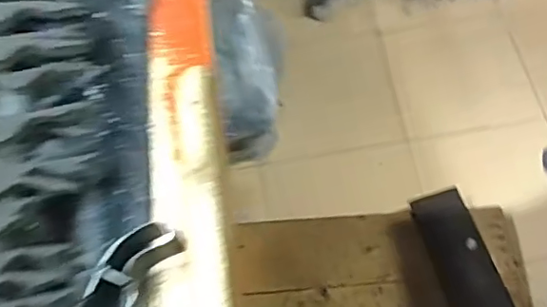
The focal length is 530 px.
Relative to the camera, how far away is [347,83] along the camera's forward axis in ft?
6.424

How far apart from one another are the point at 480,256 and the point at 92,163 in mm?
1147

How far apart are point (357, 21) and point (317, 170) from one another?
0.625 meters

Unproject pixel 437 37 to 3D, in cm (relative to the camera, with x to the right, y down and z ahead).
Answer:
(61.8, -43.9, 197.5)

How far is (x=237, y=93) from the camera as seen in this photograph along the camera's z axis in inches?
47.72

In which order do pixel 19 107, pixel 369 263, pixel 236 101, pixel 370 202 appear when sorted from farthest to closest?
pixel 370 202
pixel 369 263
pixel 236 101
pixel 19 107

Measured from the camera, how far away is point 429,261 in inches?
55.85

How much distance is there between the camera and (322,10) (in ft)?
6.851

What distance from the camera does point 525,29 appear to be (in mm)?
1866

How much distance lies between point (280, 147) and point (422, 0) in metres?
0.838

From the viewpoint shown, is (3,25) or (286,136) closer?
(3,25)

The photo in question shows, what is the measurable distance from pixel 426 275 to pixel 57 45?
108.9cm

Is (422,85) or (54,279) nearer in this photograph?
(54,279)

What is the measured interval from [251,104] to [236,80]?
77mm

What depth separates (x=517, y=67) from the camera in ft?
5.919

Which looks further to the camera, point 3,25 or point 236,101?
point 236,101

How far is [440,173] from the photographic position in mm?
1747

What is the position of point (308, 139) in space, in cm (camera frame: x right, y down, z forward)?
(13.1, -4.9, 190.8)

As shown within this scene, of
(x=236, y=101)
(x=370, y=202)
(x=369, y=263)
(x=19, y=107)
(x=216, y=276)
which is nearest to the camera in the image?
(x=216, y=276)

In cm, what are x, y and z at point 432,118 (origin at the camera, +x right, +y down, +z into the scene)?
(55.8, -12.6, 182.2)

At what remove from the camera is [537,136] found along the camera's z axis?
1653mm

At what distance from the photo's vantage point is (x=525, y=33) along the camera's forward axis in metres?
1.858

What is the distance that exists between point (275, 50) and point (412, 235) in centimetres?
71.3
